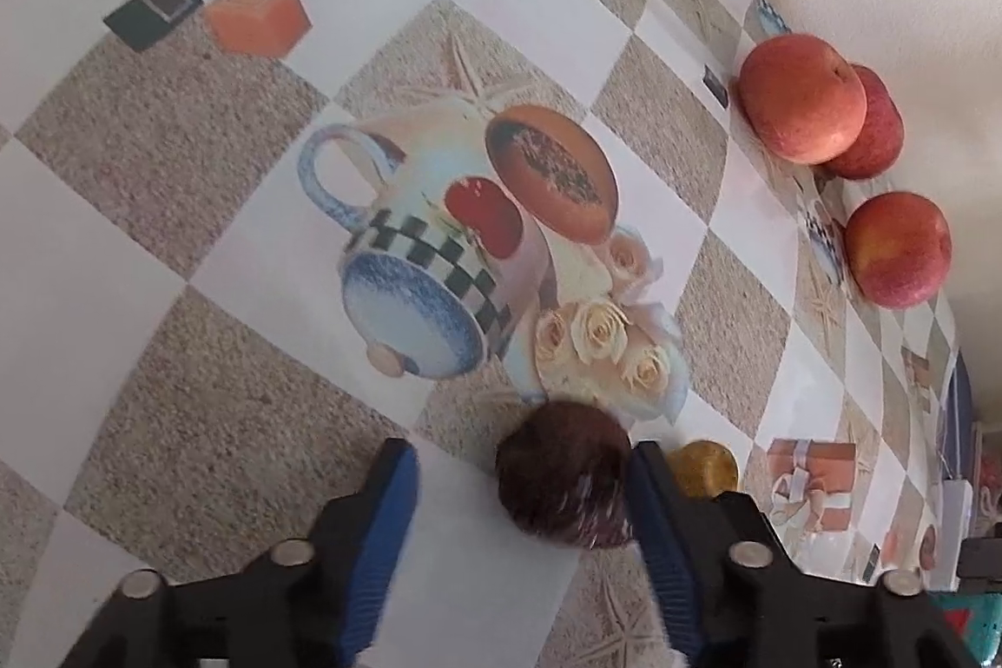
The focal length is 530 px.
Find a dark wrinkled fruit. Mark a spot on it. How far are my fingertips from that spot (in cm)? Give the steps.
Where the fingertips would meet: at (516, 449), depth ≈ 13.1 cm
Dark wrinkled fruit: at (559, 465), depth ≈ 12.1 cm
Ahead = object depth - fingertip depth = 12.1 - 13.1 = -1.0 cm
Right of the fingertips ≈ 1.0 cm
Down from the fingertips ≈ 0.1 cm
Total distance = √(ahead² + right² + down²) = √((-1.0)² + 1.0² + 0.1²) = 1.4 cm
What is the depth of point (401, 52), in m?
0.143
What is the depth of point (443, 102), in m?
0.149
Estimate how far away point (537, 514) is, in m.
0.121
